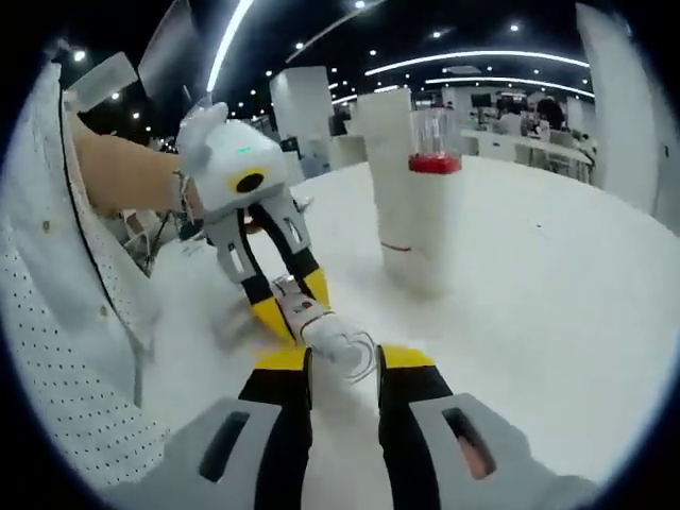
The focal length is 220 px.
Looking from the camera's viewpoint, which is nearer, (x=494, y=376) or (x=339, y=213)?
(x=494, y=376)

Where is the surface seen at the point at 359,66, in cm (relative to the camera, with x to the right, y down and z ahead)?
(39.0, -448.9, 411.4)

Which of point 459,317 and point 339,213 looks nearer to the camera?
point 459,317

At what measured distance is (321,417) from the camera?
13.7cm

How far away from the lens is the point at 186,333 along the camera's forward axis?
8.86 inches

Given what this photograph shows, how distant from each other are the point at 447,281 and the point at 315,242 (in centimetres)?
23.1

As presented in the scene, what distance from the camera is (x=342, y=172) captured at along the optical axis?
31.78 inches

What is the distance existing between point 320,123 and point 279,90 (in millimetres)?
1249

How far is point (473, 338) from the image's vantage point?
17.0 centimetres

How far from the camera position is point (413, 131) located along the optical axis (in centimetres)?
14.8

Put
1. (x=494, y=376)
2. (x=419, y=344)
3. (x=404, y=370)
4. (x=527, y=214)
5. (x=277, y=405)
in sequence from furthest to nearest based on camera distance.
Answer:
(x=527, y=214) > (x=419, y=344) > (x=494, y=376) > (x=404, y=370) > (x=277, y=405)

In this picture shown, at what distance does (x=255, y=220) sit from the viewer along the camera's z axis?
207 millimetres

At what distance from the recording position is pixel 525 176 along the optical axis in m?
0.562

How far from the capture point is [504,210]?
1.220 ft

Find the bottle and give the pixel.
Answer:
[340, 342]

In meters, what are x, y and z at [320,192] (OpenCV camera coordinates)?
(-0.066, -0.164, 0.624)

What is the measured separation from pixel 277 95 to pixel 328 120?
1.671 meters

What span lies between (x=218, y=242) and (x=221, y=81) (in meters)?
5.233
